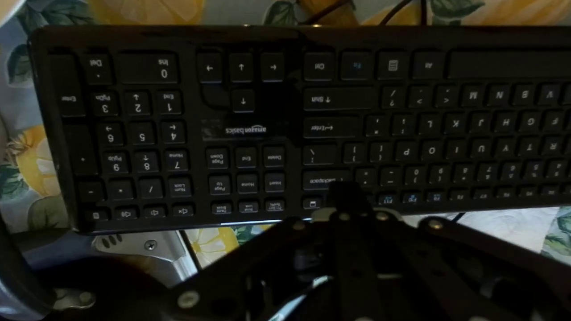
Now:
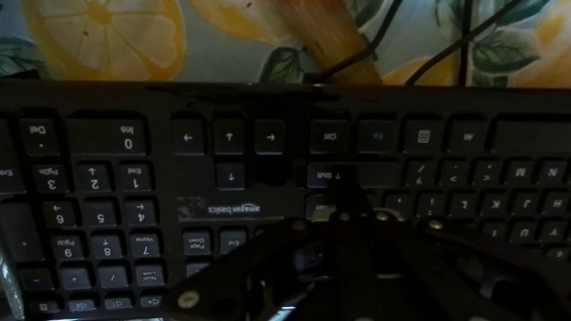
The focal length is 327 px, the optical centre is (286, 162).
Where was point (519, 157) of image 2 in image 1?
[472, 83]
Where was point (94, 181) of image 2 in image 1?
[138, 105]
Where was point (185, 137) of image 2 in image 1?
[207, 68]
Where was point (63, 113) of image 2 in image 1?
[114, 50]
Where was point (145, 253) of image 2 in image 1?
[176, 167]
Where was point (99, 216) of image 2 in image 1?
[141, 135]
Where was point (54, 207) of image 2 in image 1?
[106, 128]
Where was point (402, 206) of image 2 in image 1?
[380, 125]
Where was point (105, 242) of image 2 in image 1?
[145, 158]
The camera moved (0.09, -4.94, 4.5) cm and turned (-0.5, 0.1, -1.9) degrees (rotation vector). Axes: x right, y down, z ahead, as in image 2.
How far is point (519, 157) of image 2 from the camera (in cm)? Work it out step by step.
In image 1: (472, 83)
Lens distortion: small
Corrected for the turn = (472, 83) rotated by (0.5, -0.1, 1.9) degrees = (474, 86)
Parallax in y = 86 - 157 = -71 px
Pixels from centre = 86 - 162 = -76 px
Depth = (focal length * move down - pixels from centre * move ahead) / parallax = (327 * (-4.94) - (-76) * 4.5) / (-71) = (-1615.38 - (-342)) / (-71) = -1273.38 / (-71) = 17.9 cm
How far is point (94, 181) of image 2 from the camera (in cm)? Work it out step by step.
In image 1: (138, 105)
Lens distortion: small
Corrected for the turn = (138, 105) rotated by (0.5, -0.1, 1.9) degrees = (139, 97)
Parallax in y = 97 - 181 = -84 px
Pixels from centre = 97 - 162 = -65 px
Depth = (focal length * move down - pixels from centre * move ahead) / parallax = (327 * (-4.94) - (-65) * 4.5) / (-84) = (-1615.38 - (-292.5)) / (-84) = -1322.88 / (-84) = 15.7 cm
